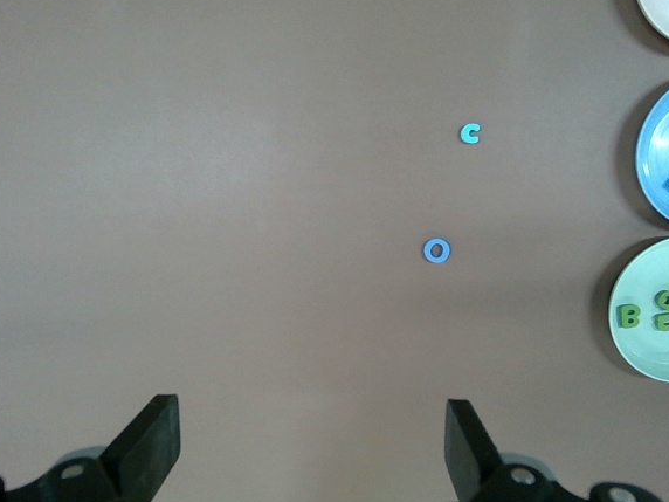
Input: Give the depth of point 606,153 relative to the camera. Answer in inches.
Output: ~22.7 inches
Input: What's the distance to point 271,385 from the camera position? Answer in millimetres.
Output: ~639 millimetres
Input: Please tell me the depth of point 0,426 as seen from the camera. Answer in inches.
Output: ~26.2 inches
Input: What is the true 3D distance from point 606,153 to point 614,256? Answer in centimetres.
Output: ~13.6 centimetres
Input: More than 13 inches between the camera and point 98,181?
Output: yes
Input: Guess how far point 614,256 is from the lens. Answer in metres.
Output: ~0.593 metres
